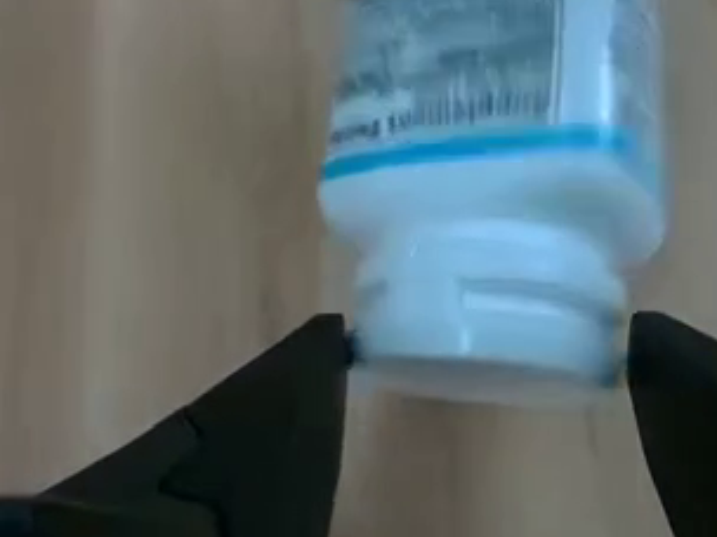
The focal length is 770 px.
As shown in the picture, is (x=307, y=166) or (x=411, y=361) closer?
(x=411, y=361)

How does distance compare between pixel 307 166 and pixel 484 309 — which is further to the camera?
pixel 307 166

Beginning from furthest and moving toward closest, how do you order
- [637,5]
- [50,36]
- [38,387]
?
[50,36] > [38,387] > [637,5]

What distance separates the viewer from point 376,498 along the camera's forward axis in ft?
0.44

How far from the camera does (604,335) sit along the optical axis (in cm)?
9.9

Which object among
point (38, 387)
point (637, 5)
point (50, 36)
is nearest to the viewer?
point (637, 5)

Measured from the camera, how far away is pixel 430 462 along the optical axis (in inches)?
5.25

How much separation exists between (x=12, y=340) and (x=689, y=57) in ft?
0.48

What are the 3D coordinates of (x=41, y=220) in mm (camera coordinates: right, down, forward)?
(-63, -10, 158)

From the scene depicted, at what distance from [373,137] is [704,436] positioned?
5.9 centimetres

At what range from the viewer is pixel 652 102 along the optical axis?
0.339ft

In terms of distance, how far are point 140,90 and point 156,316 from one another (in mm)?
50

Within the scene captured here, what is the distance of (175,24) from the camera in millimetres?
169

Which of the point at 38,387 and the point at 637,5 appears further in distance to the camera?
the point at 38,387

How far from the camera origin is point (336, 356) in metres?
0.10

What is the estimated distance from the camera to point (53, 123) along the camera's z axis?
0.540 feet

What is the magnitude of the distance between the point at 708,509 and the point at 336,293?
0.08 metres

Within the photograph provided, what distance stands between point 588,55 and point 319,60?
0.07 metres

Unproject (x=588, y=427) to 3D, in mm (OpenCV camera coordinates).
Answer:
(40, 27, 131)

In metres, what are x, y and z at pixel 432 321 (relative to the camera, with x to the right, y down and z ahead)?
(0.010, 0.007, 0.097)

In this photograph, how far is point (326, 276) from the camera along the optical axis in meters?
0.15

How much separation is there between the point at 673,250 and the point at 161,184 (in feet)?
0.33

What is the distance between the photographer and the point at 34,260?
15.5cm
